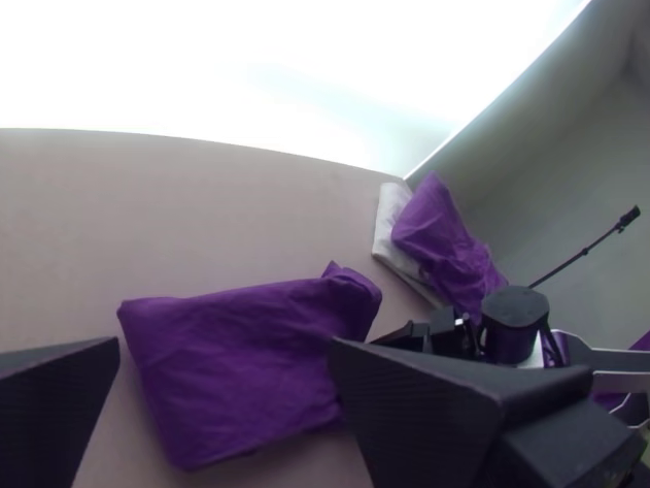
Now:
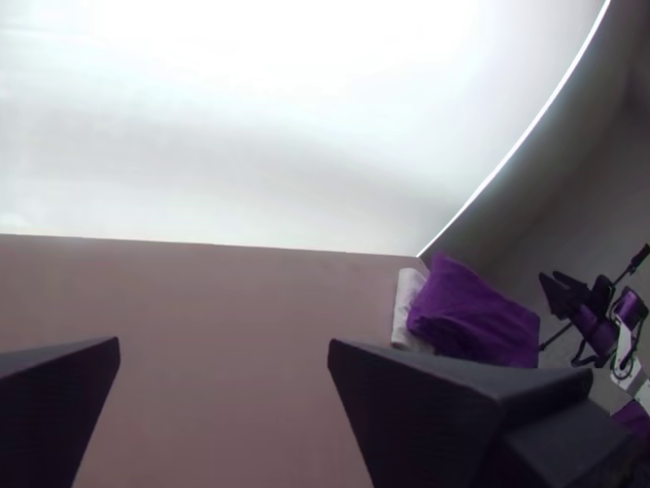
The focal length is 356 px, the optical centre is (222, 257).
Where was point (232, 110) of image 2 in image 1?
[212, 2]
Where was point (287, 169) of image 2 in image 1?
[269, 69]
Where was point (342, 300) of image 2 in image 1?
[321, 205]
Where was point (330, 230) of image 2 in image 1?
[311, 141]
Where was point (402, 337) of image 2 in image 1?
[383, 250]
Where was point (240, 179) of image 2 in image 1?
[218, 75]
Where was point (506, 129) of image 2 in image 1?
[500, 66]
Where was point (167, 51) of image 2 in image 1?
out of view
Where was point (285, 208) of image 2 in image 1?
[265, 112]
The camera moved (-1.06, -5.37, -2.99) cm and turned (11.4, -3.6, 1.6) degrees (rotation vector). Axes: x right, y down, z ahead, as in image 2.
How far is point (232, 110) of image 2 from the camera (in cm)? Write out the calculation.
Match in image 1: (212, 2)
Lens distortion: too large to triangulate
Depth by eye ≈ 51.3 cm
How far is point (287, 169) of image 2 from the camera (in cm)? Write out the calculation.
Match in image 1: (269, 69)
Lens distortion: too large to triangulate
Depth by eye ≈ 64.5 cm
